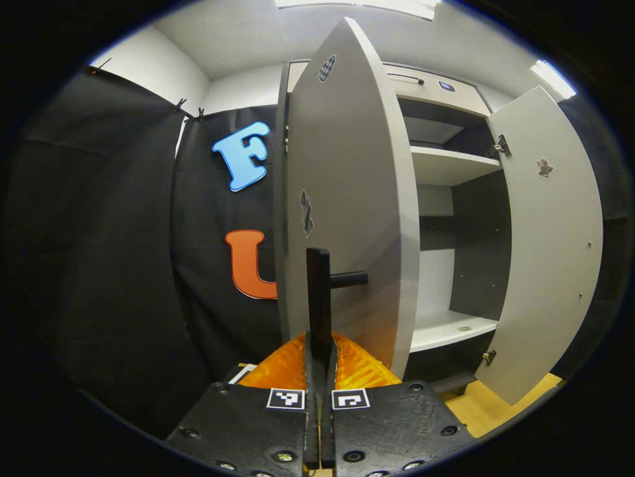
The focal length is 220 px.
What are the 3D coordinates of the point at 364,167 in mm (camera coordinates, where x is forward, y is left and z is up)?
(137, -32, 56)

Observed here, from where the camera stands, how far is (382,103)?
11.0 cm

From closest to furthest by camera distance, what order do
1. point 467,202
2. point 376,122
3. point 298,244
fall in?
1. point 376,122
2. point 298,244
3. point 467,202

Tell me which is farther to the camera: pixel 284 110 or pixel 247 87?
pixel 247 87

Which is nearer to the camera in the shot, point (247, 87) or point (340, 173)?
point (340, 173)

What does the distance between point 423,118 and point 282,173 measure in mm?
396

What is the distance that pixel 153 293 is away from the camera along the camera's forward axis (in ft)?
1.966

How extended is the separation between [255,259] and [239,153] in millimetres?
494

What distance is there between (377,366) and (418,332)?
0.458m

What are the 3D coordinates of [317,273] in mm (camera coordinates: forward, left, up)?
(117, 0, -23)

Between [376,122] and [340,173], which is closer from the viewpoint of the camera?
[376,122]

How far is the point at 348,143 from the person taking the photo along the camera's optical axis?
0.501 ft

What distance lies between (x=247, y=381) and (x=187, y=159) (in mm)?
998

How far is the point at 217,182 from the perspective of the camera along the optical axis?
0.765m

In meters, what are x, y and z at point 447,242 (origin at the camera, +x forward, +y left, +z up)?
(0.586, -0.415, -0.012)

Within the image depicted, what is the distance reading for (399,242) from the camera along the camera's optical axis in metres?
0.110

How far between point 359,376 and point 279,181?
0.969ft

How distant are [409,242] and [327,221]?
94 millimetres

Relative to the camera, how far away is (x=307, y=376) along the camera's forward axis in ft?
0.274

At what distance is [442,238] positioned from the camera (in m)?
0.587

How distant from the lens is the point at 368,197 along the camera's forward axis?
135 mm

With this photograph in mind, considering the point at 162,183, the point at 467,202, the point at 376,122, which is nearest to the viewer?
the point at 376,122

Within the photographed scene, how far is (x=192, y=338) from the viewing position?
2.334 feet
